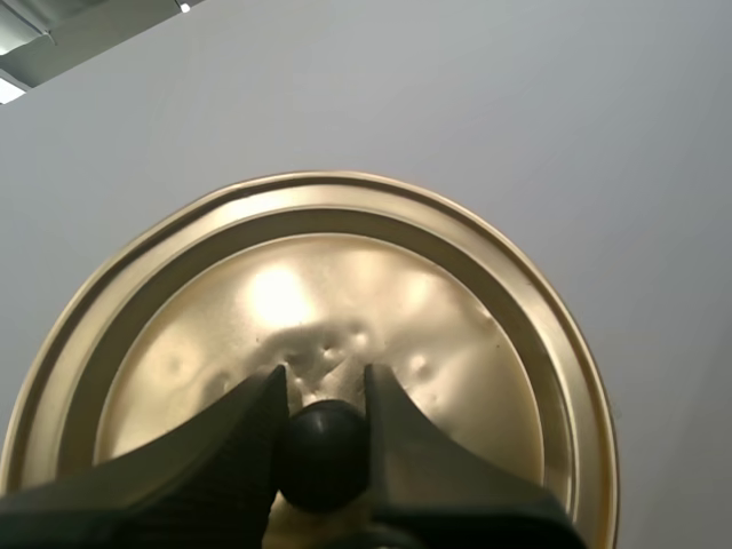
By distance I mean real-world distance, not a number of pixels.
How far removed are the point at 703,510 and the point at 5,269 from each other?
24.41 inches

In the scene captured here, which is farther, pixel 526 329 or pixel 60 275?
pixel 60 275

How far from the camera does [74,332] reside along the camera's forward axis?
12.7cm

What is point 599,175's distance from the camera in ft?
1.20

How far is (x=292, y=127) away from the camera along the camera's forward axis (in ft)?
1.12

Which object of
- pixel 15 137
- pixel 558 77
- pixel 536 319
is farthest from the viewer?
pixel 558 77

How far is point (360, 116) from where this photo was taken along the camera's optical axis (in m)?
0.35

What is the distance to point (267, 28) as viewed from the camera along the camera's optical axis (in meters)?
0.34

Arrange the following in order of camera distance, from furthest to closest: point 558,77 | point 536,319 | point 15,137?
1. point 558,77
2. point 15,137
3. point 536,319

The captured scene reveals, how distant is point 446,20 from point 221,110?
0.19 meters

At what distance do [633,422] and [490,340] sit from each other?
32.9cm

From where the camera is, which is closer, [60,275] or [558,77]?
[60,275]

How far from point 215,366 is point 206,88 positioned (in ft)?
0.89

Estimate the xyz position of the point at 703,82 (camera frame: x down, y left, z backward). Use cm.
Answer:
(-16.3, -28.1, -37.5)

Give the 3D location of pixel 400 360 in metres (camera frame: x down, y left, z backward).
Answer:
(0.028, -0.008, -0.141)

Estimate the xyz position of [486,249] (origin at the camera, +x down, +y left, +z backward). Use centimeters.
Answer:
(-0.7, -3.6, -14.2)

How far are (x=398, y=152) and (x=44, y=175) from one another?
26.0 centimetres

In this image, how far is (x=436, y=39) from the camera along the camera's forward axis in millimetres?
353

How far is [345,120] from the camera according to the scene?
34.6 cm

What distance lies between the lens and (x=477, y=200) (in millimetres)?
356

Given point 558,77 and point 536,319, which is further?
point 558,77

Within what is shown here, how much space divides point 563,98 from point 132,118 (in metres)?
0.34

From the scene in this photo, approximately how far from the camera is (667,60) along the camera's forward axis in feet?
1.23
